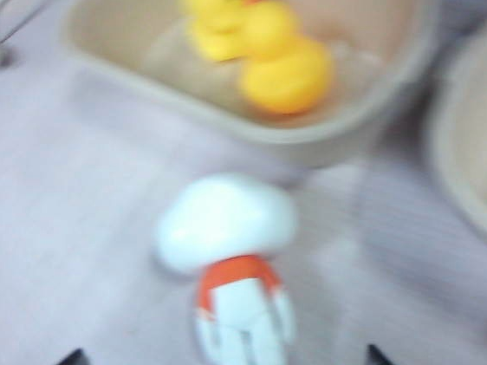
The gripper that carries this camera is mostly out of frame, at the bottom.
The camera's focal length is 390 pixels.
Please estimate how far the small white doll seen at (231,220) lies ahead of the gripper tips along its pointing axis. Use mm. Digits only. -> 61
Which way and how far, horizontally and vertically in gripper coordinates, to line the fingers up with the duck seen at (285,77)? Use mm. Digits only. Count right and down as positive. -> 15, -32
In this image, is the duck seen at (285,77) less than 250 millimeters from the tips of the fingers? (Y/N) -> Y
